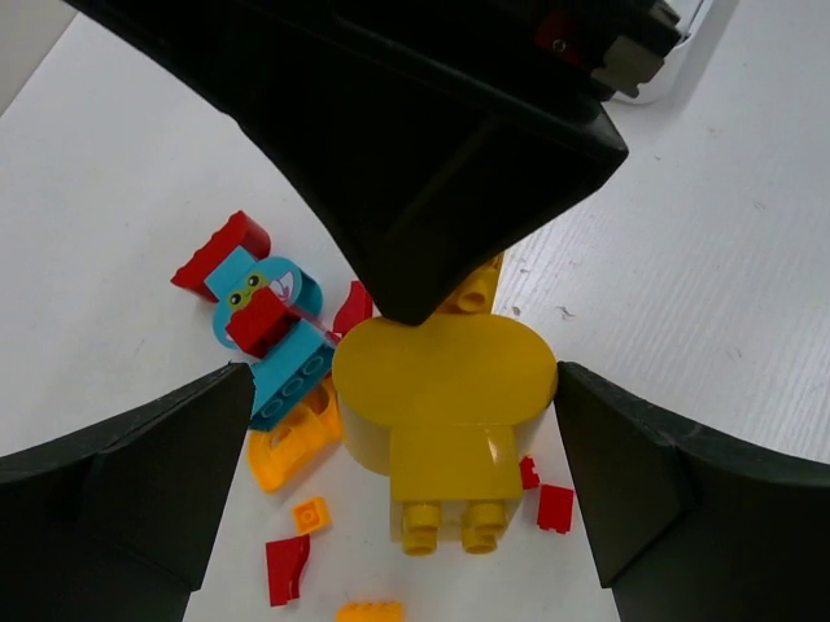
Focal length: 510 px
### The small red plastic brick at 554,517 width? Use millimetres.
16 mm

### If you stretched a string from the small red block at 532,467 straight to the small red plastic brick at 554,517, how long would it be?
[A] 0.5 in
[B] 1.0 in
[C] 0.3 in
B

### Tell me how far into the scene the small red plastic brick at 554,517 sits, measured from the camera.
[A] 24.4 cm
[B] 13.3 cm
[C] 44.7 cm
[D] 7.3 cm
A

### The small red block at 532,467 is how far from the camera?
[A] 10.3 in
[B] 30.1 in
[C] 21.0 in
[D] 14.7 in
A

